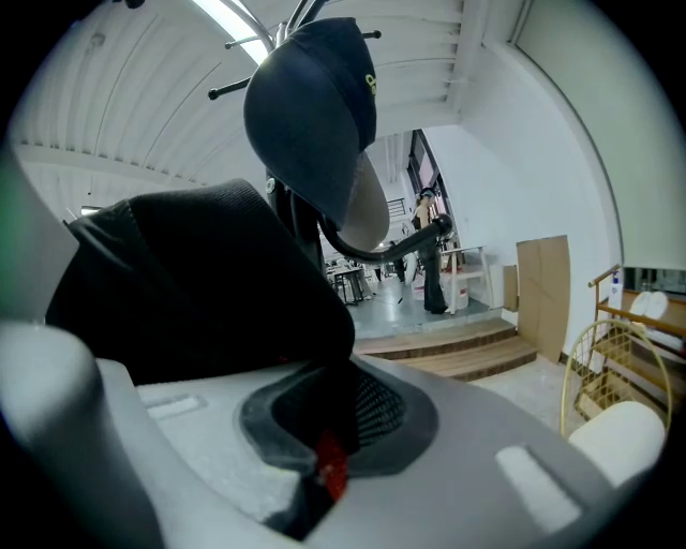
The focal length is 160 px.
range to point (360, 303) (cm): 338
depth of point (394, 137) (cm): 418
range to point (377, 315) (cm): 244
